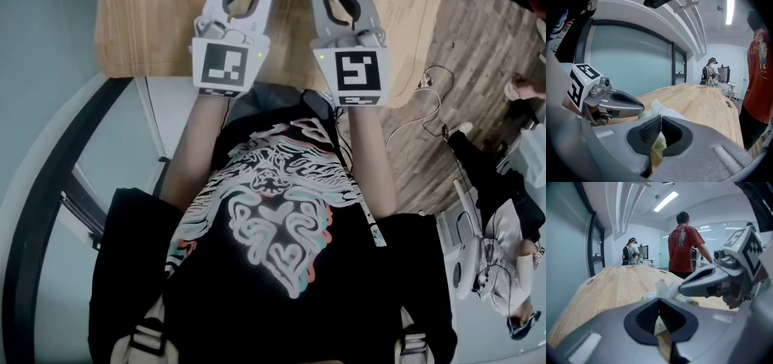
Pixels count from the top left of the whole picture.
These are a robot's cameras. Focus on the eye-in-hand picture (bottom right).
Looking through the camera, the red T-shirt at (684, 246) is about 69 cm away.
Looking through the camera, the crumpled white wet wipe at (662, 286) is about 15 cm away.
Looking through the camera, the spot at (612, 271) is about 63 cm away.
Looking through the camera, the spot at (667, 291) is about 15 cm away.
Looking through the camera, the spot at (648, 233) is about 295 cm away.
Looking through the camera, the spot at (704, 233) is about 211 cm away.
